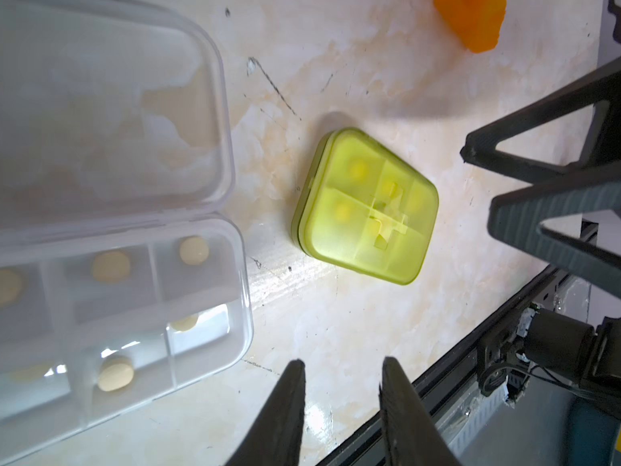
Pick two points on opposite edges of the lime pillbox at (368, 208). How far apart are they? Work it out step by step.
Real size ≈ 6.9 cm
Edge pixels: (348, 269), (388, 150)
Size in the image = √((388 - 348)² + (269 - 150)²) = 126 px
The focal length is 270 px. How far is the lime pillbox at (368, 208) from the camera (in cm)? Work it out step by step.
Depth = focal length · real size / size in the image = 270 · 6.9 / 126 = 14.8 cm
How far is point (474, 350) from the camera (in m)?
0.29
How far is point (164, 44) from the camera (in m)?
0.11
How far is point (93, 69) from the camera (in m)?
0.10
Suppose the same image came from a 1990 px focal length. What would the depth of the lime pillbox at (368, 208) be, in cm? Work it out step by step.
Depth = focal length · real size / size in the image = 1990 · 6.9 / 126 = 109.0 cm
